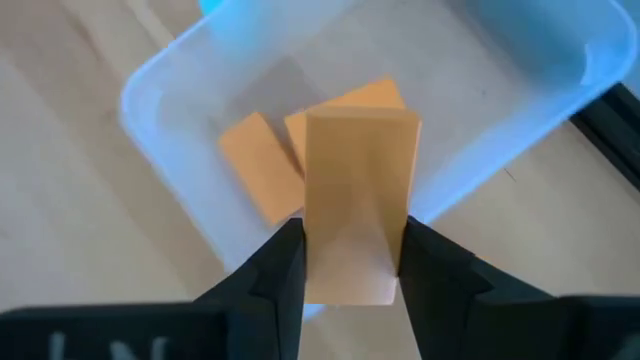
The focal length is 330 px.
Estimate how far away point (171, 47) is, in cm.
14.8
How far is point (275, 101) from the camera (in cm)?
20.3
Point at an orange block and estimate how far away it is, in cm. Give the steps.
Position in the image: (360, 170)
Edges: (304, 203), (407, 204)
Size in the image = √((407 − 304)² + (204 − 203)²) = 103 px
Real size ≈ 2.8 cm
Depth = focal length × real size ÷ size in the image = 330 × 2.8 ÷ 103 = 9.0 cm
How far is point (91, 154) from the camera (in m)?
0.214
